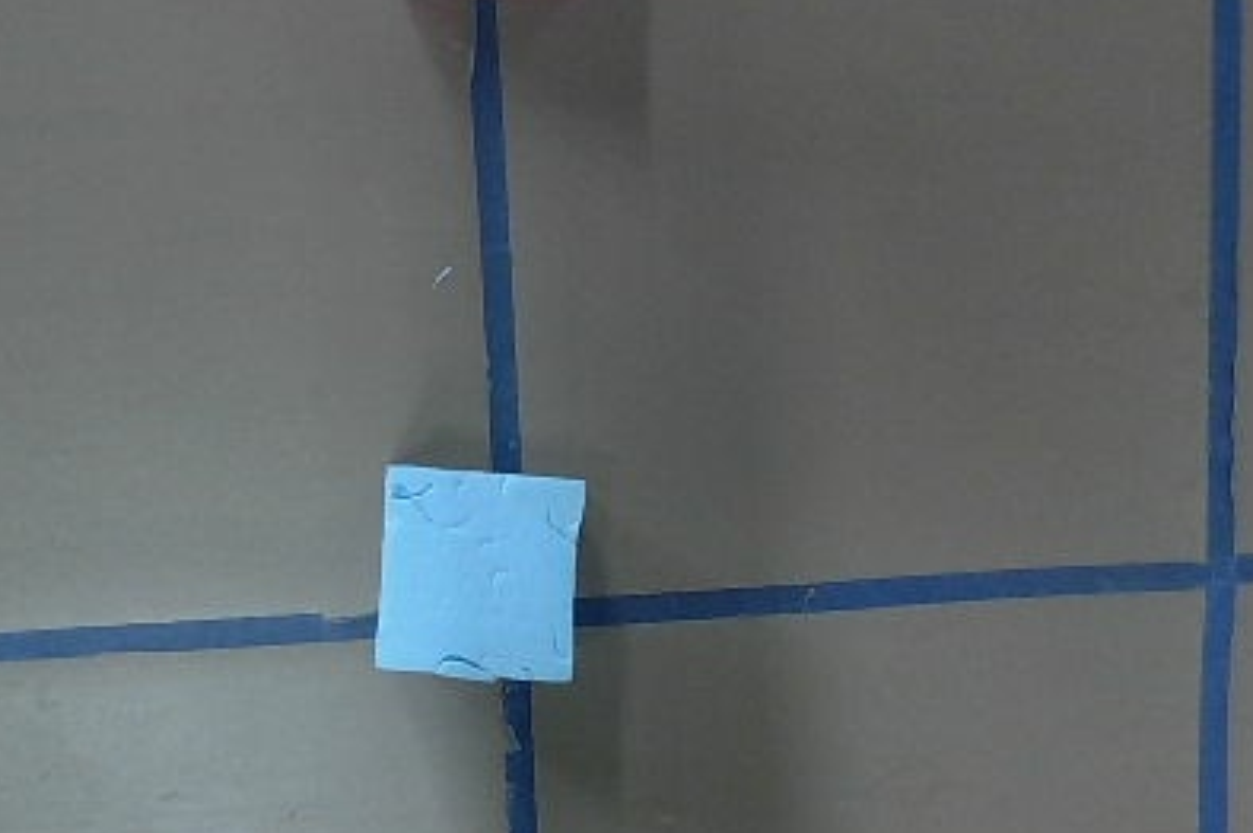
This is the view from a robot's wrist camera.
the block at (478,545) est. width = 5.6 cm
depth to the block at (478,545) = 43.3 cm
